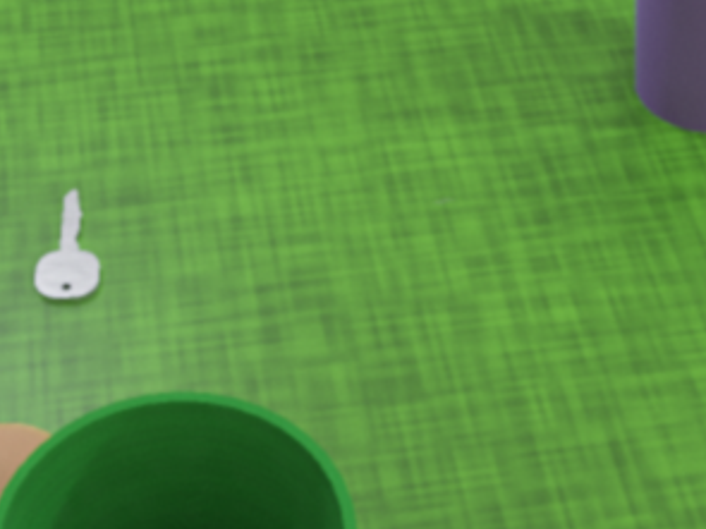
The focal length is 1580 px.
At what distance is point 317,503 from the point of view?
387 mm

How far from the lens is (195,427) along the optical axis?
0.40m

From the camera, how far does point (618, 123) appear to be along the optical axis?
61.9cm

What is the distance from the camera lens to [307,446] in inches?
15.05

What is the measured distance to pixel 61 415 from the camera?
1.704 feet

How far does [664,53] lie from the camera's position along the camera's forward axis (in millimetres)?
594

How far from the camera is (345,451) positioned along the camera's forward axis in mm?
510
